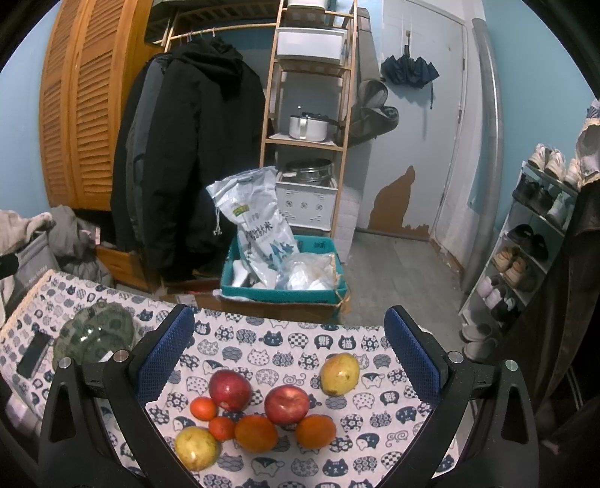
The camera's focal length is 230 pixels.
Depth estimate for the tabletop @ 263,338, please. approximately 44.3cm
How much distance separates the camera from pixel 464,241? approximately 135.5cm
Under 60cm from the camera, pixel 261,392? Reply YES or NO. YES
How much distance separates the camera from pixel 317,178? approximately 88.9cm
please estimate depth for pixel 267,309 approximately 63.6cm
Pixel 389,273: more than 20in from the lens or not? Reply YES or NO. YES
